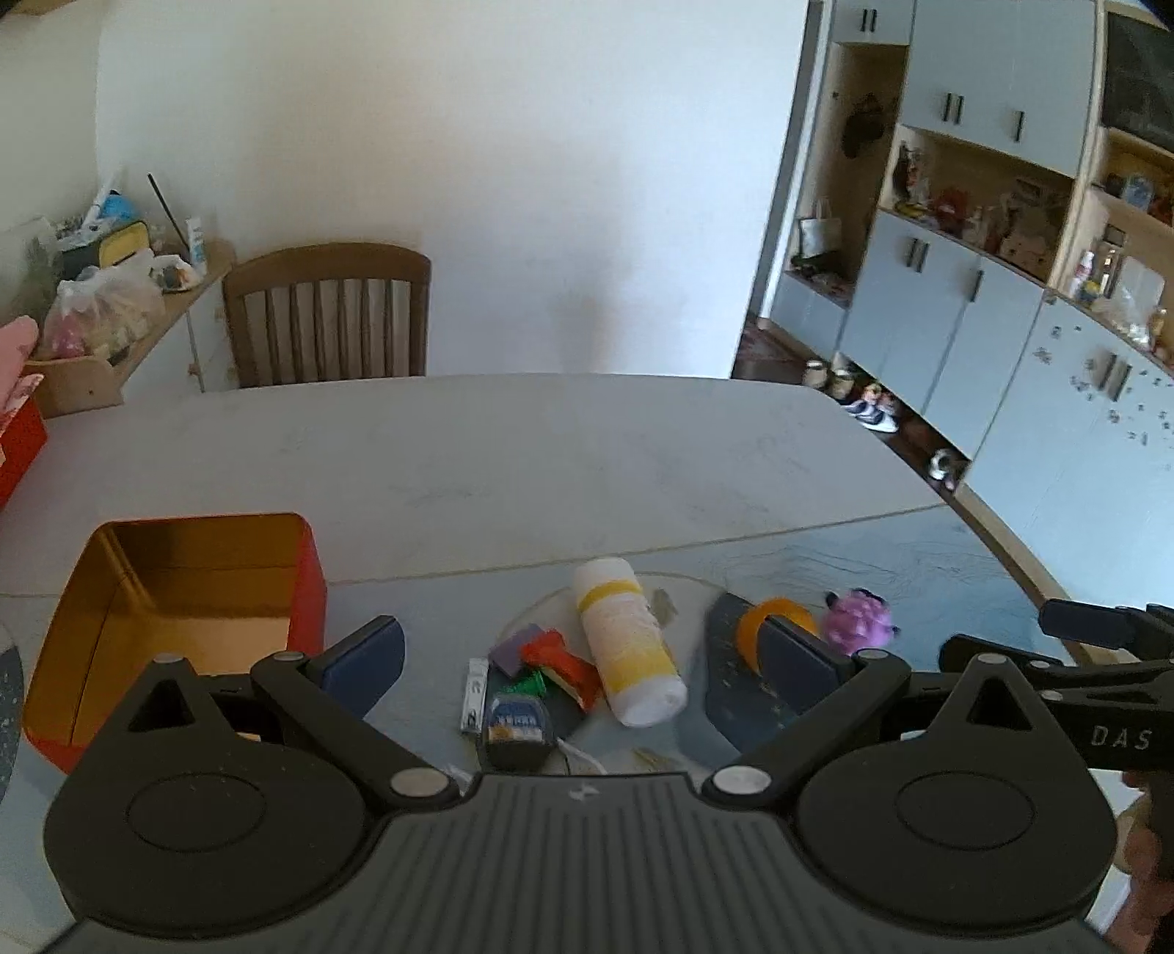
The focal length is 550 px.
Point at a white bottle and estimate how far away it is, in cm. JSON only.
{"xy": [646, 690], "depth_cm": 29.2}
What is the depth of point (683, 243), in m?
1.26
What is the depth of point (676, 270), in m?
1.31
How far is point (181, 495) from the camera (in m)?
0.41
